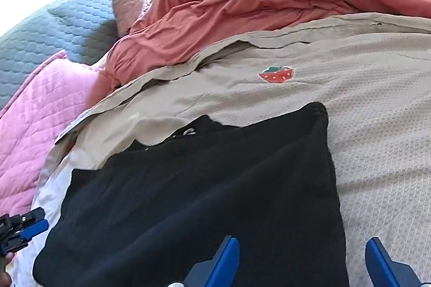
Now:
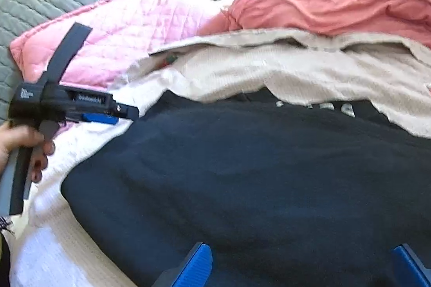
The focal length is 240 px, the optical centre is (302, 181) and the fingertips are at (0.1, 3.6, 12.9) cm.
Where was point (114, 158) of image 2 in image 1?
[58, 242]
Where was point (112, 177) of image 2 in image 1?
[63, 253]
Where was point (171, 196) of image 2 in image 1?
[96, 250]
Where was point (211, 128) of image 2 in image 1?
[107, 191]
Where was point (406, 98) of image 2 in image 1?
[242, 95]
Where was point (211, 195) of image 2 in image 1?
[115, 239]
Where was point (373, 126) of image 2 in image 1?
[210, 136]
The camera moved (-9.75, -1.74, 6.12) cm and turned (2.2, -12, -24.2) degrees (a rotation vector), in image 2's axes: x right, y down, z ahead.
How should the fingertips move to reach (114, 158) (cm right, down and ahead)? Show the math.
Same point in image 1: (58, 242)
Lens distortion: too large to triangulate
Depth by eye ~ 19.9 cm
Right of the camera ~ -20.3 cm
Down from the camera ~ -2.4 cm
From the fingertips = (right, down, depth) - fingertips = (-20.3, -2.4, 19.9) - (0.1, 3.6, 12.9) = (-20.4, -6.0, 7.0) cm
Between the fingers? no
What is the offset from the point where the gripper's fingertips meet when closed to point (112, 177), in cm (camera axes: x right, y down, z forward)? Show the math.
Same point in image 1: (63, 253)
Lens distortion: too large to triangulate
Depth by eye ~ 17.8 cm
Right of the camera ~ -18.3 cm
Down from the camera ~ -0.3 cm
From the fingertips = (right, down, depth) - fingertips = (-18.3, -0.3, 17.8) - (0.1, 3.6, 12.9) = (-18.4, -3.9, 4.9) cm
Between the fingers? no
